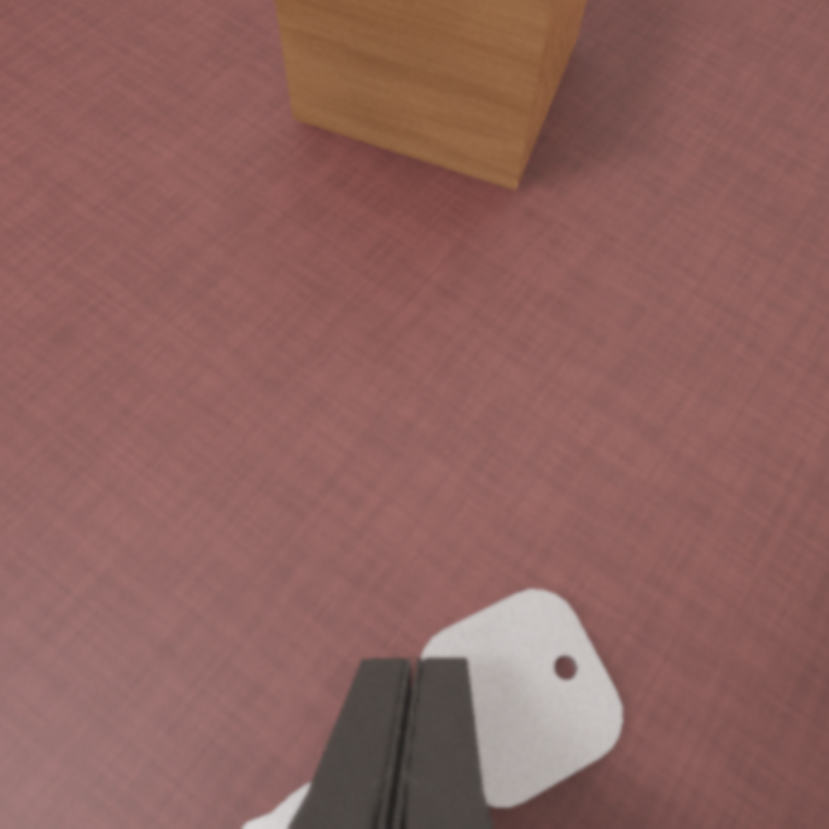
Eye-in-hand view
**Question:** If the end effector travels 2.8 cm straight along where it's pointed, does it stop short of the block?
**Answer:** Yep.

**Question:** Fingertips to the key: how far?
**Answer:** 1.8 cm.

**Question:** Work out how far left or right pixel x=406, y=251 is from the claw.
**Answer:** 0.6 cm left.

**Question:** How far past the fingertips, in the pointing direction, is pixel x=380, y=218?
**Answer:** 6.7 cm.

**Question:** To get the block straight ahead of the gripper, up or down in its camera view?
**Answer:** Up.

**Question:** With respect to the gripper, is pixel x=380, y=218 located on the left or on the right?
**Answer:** Left.

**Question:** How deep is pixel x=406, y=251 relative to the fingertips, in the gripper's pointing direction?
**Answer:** 6.2 cm.

